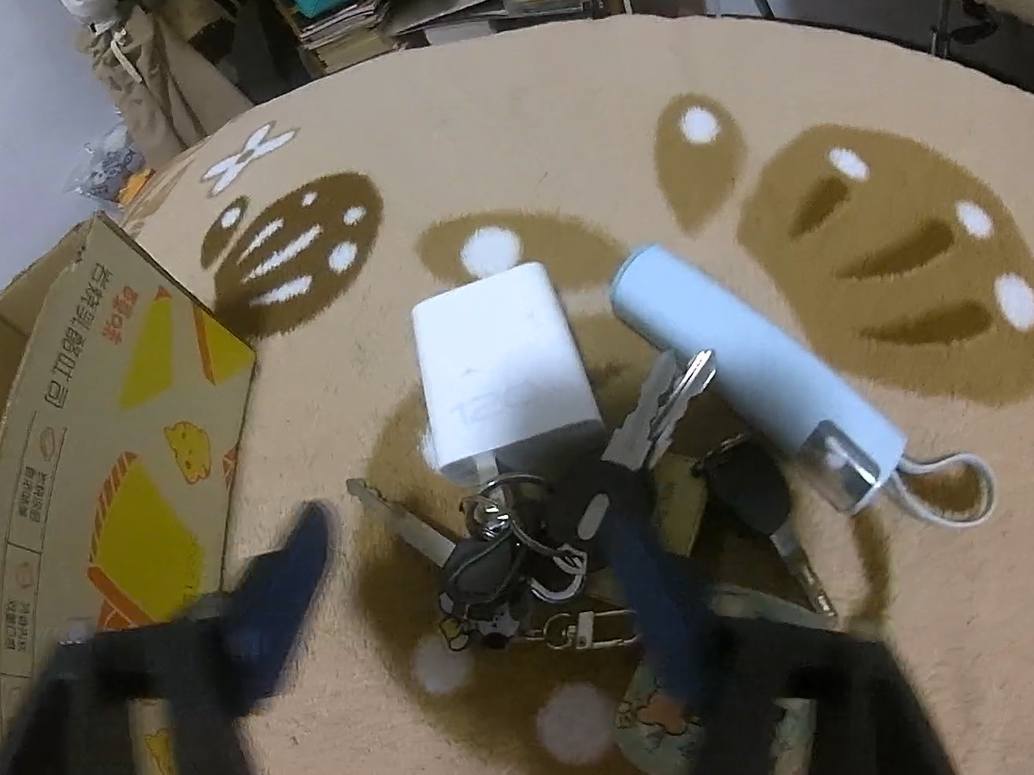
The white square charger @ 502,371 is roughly 51 mm across.
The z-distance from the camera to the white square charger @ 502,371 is 148 mm.
